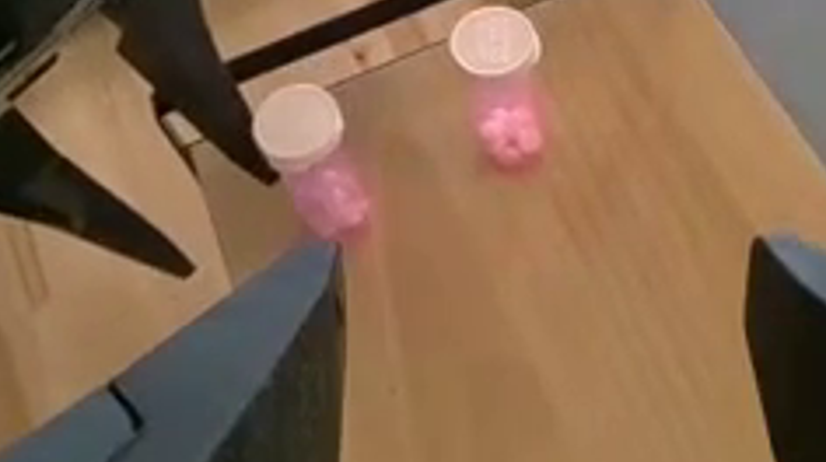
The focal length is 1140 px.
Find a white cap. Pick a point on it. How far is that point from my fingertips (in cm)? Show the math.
Where the fingertips would meet: at (565, 282), depth: about 10.9 cm
White cap: at (491, 36), depth: about 34.8 cm
Forward = object depth - fingertip depth = 34.8 - 10.9 = 23.9 cm
Right of the fingertips: about 0.1 cm
Down from the fingertips: about -3.4 cm
Total distance = sqrt(forward^2 + right^2 + down^2) = sqrt(23.9^2 + 0.1^2 + (-3.4)^2) = 24.1 cm
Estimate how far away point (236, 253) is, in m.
0.393
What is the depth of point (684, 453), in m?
0.328
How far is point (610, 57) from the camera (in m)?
0.409
